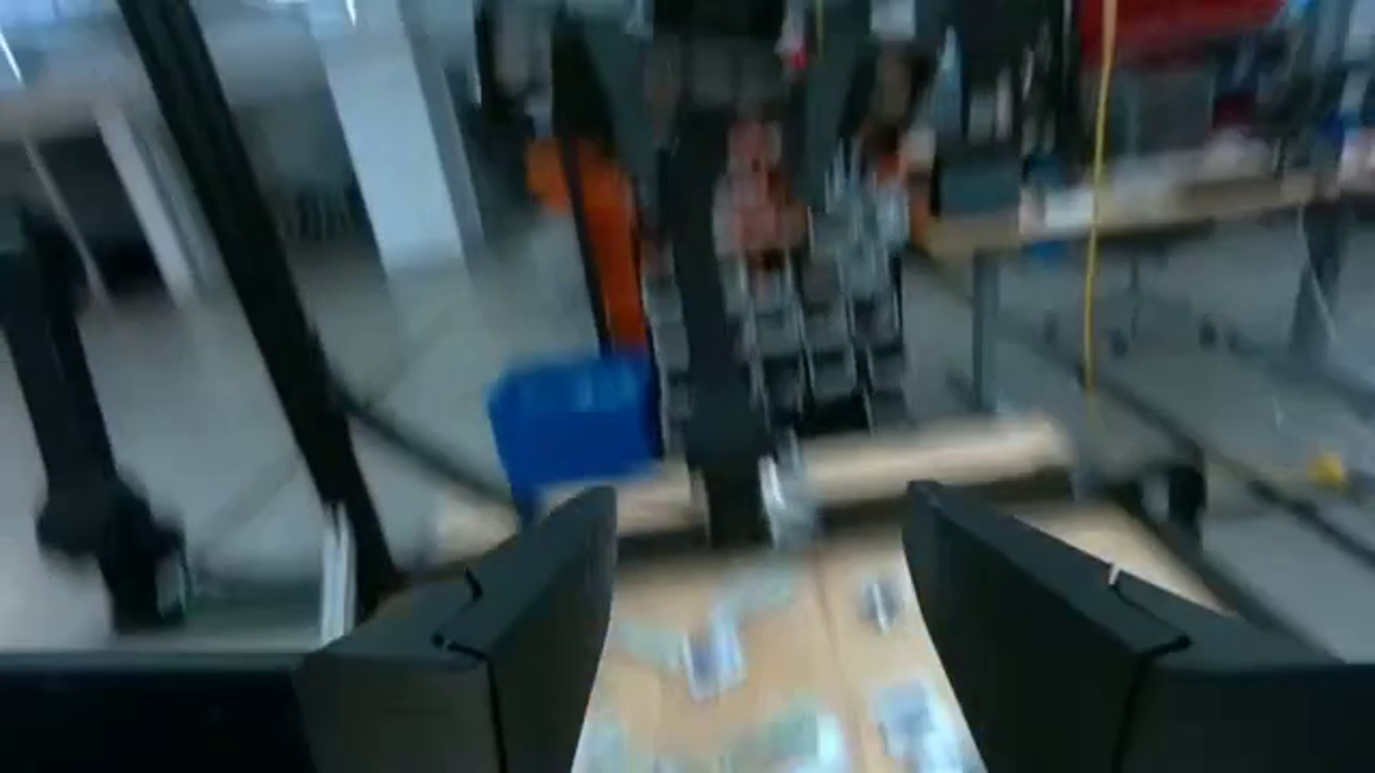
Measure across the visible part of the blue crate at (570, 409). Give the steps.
Actual size ≈ 56.0 cm
Edges: (498, 444), (652, 405)
Apparent size = sqrt((652 - 498)^2 + (444 - 405)^2) = 159 px
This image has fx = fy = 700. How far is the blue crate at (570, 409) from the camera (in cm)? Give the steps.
Distance from the camera = focal length * actual size / apparent size = 700 * 56.0 / 159 = 246.5 cm
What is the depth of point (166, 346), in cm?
519.7
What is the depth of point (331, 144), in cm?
554.7
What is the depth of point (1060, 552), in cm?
7.7
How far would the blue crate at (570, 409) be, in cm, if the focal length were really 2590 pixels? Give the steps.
Distance from the camera = focal length * actual size / apparent size = 2590 * 56.0 / 159 = 912.2 cm
